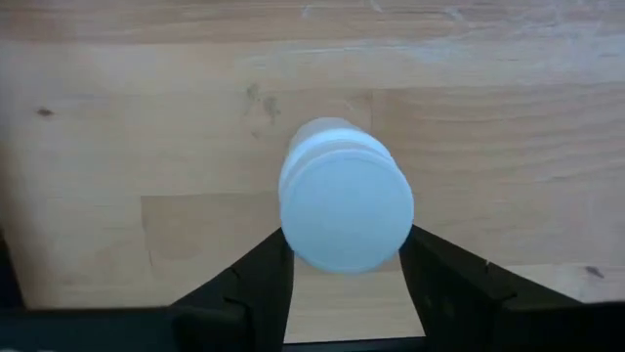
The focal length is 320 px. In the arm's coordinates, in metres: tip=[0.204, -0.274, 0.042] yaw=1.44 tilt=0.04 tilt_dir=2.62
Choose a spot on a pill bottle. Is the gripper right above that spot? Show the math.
Pill bottle: at (347, 206)
Where the gripper would land: (344, 234)
Offset right in the image: about -0.001 m
Offset up in the image: about 0.018 m
Image right, in the arm's axes = (cos(yaw), sin(yaw)) = (cos(1.44), sin(1.44)) = (0.130, 0.991)
Image up, in the arm's axes = (-sin(yaw), cos(yaw)) = (-0.991, 0.130)
Move = offset right * image right + offset up * image up = -0.001 * (0.130, 0.991) + 0.018 * (-0.991, 0.130) = (-0.018, 0.001) m
Target = tip + move = (0.204, -0.274) + (-0.018, 0.001) = (0.186, -0.273) m
Length of the move = sqrt((-0.018)^2 + 0.001^2) = 0.018 m
Lined up (within 0.02 m)? 0.018 < 0.02, so yes
